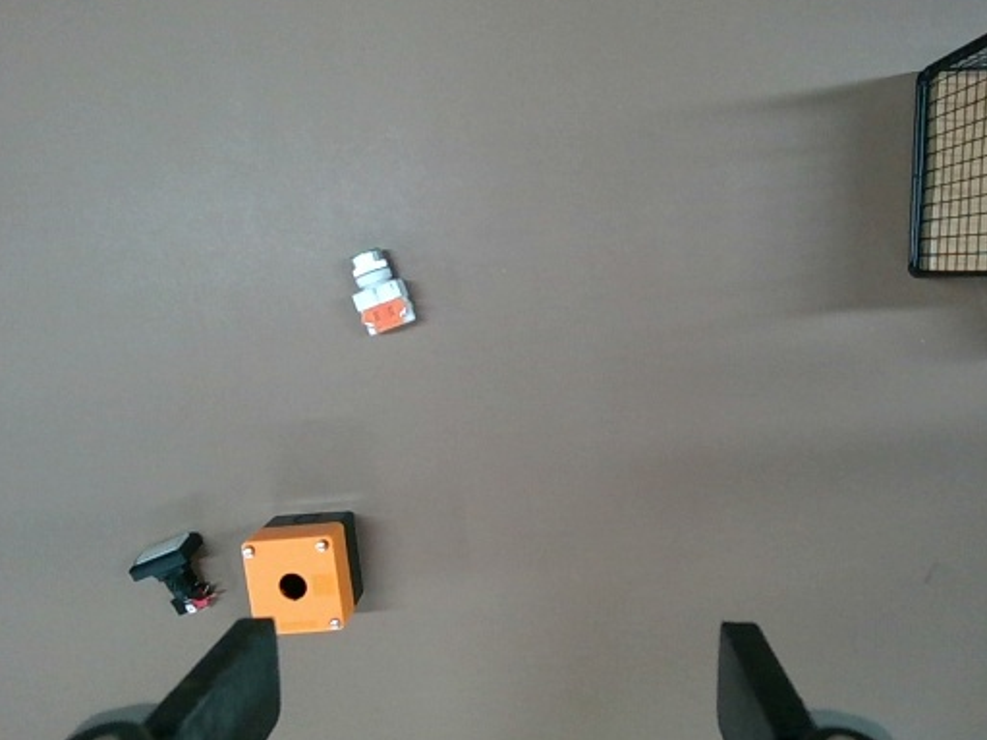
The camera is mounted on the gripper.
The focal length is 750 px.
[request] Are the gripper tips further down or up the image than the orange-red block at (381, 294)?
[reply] Down.
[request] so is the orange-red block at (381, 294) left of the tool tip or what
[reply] Yes.
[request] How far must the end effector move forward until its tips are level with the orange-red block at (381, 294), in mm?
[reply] 421 millimeters.
